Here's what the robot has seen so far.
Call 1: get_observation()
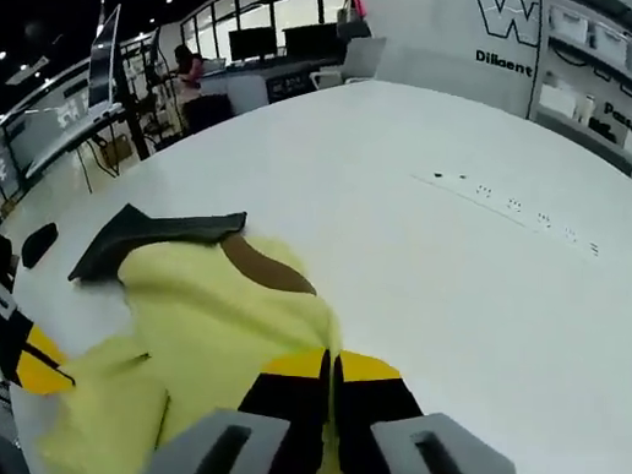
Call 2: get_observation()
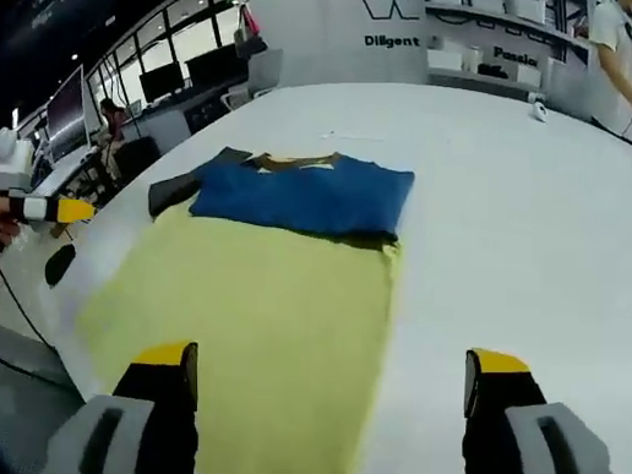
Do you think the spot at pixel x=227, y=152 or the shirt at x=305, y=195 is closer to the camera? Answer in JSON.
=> {"answer": "shirt at x=305, y=195"}
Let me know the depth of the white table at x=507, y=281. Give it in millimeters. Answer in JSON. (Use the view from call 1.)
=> {"answer_mm": 166}
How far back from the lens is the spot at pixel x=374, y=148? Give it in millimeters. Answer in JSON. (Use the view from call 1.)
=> {"answer_mm": 349}
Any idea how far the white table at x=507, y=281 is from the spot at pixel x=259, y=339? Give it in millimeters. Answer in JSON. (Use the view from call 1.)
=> {"answer_mm": 192}
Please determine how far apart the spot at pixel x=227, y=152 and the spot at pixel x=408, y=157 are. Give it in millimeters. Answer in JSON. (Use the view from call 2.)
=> {"answer_mm": 356}
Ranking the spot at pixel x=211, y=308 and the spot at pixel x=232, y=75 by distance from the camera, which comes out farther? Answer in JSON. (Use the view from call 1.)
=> {"answer": "spot at pixel x=232, y=75"}
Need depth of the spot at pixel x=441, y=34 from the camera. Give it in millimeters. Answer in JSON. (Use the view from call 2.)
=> {"answer_mm": 1647}
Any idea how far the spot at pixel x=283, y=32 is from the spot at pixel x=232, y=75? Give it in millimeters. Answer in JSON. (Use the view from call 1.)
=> {"answer_mm": 2028}
